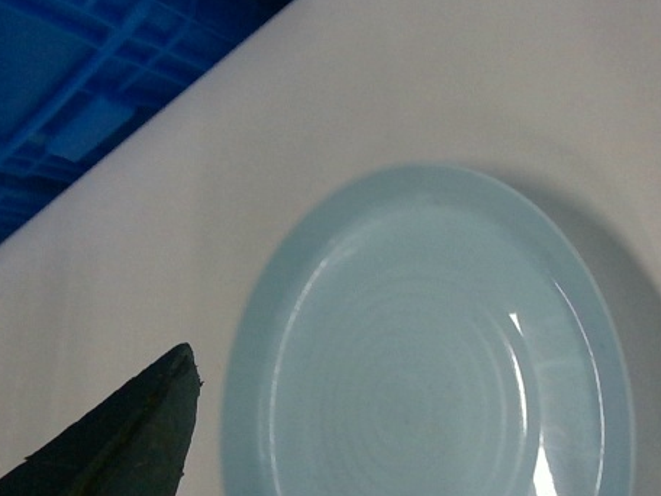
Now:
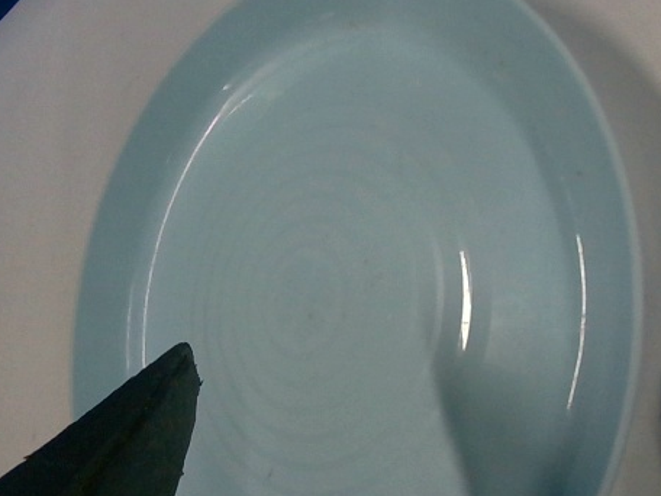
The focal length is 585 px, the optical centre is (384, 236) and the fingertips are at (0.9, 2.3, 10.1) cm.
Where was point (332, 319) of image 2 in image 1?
[424, 426]
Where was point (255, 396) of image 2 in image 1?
[365, 481]
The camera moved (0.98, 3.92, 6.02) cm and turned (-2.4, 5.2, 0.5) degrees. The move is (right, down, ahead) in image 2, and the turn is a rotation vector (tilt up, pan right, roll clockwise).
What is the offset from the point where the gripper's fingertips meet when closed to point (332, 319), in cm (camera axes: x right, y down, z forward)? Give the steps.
Match in image 1: (424, 426)
Lens distortion: small
Corrected for the turn = (424, 426) rotated by (2.4, -5.2, -0.5) degrees = (372, 399)
Parallax in y = 399 - 319 = 80 px
Pixels from centre = 399 - 236 = 163 px
Depth = (focal length * move down - pixels from centre * move ahead) / parallax = (585 * 3.92 - 163 * 6.02) / 80 = (2293.2 - 981.26) / 80 = 1311.94 / 80 = 16.4 cm
Right of the camera = (x - centre x) * depth / focal length = (332 - 384) * 16.4 / 585 = -1.5 cm
Down from the camera = (y - centre y) * depth / focal length = (319 - 236) * 16.4 / 585 = 2.3 cm
Offset = (right, down, depth) - fingertips = (-1.5, 2.3, 16.4) - (0.9, 2.3, 10.1) = (-2.4, 0.0, 6.3) cm
Between the fingers? no
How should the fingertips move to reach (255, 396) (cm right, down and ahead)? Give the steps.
Match in image 1: (365, 481)
Lens distortion: small
Corrected for the turn = (365, 481) rotated by (2.4, -5.2, -0.5) degrees = (314, 455)
Parallax in x = 314 - 255 = 59 px
Pixels from centre = 314 - 384 = -70 px
Depth = (focal length * move right - pixels from centre * move ahead) / parallax = (585 * 0.98 - (-70) * 6.02) / 59 = (573.3 - (-421.4)) / 59 = 994.7 / 59 = 16.9 cm
Right of the camera = (x - centre x) * depth / focal length = (255 - 384) * 16.9 / 585 = -3.7 cm
Down from the camera = (y - centre y) * depth / focal length = (396 - 236) * 16.9 / 585 = 4.6 cm
Offset = (right, down, depth) - fingertips = (-3.7, 4.6, 16.9) - (0.9, 2.3, 10.1) = (-4.6, 2.3, 6.8) cm
Between the fingers? no
